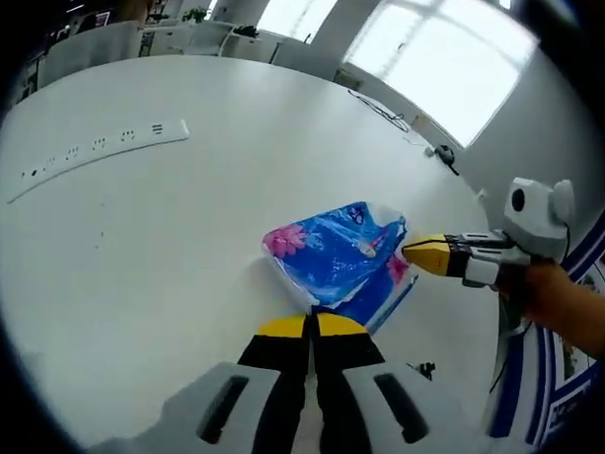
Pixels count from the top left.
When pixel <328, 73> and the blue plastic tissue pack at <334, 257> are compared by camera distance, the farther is pixel <328, 73>.
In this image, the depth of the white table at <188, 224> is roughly 0.15 meters.
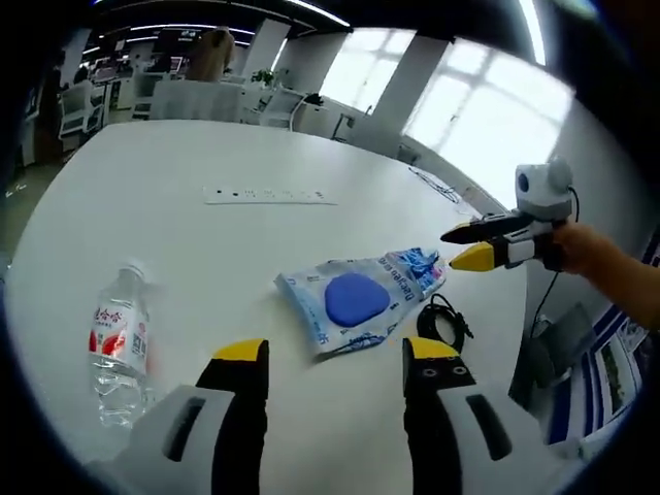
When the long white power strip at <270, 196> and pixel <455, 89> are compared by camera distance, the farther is pixel <455, 89>.
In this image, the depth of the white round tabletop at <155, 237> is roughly 0.23 meters.
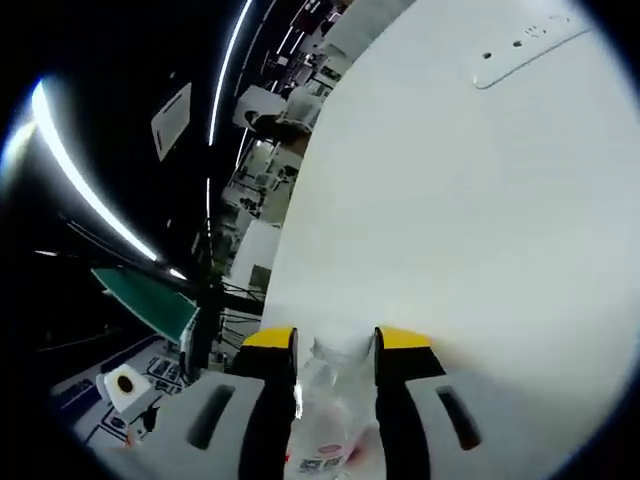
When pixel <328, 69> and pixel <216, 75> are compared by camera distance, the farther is pixel <328, 69>.
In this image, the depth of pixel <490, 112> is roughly 0.09 meters.
